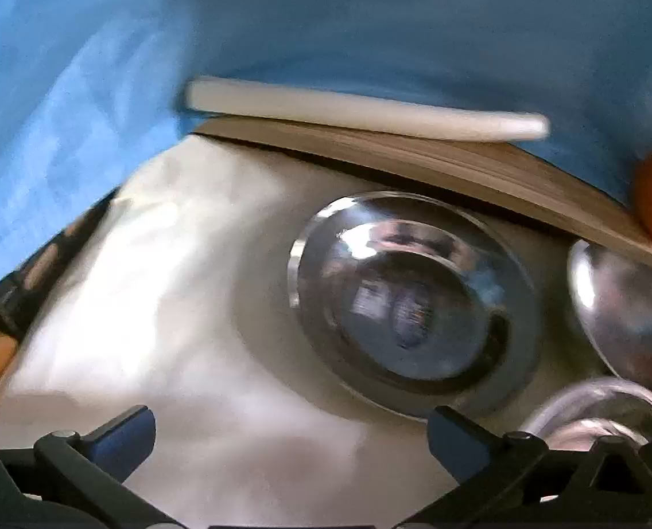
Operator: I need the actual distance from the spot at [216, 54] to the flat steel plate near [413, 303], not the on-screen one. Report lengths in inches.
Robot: around 7.1 in
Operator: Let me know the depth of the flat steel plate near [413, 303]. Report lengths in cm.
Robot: around 24.8 cm
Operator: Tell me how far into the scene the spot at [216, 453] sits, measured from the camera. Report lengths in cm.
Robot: around 17.5 cm
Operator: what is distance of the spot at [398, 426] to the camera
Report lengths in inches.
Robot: around 7.8 in
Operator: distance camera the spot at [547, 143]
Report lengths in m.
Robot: around 0.259 m
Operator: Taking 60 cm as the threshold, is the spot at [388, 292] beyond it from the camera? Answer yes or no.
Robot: no
